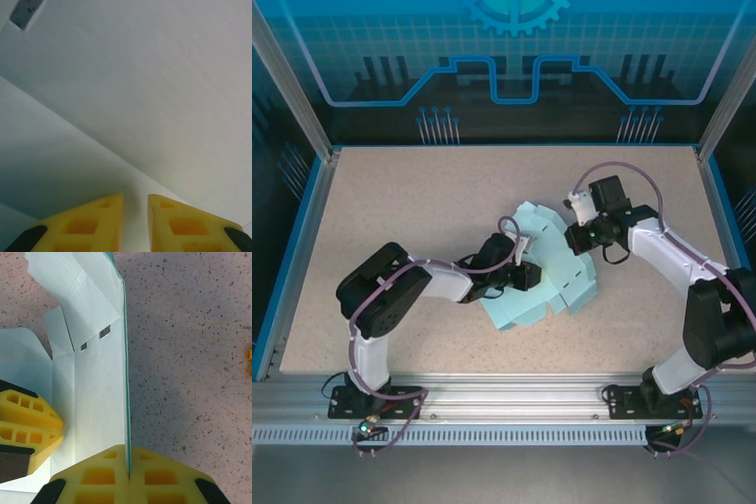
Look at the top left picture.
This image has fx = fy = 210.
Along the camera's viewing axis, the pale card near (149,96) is 0.081 metres out.
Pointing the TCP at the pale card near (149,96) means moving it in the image up.
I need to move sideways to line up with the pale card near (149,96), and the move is 0.005 metres right.
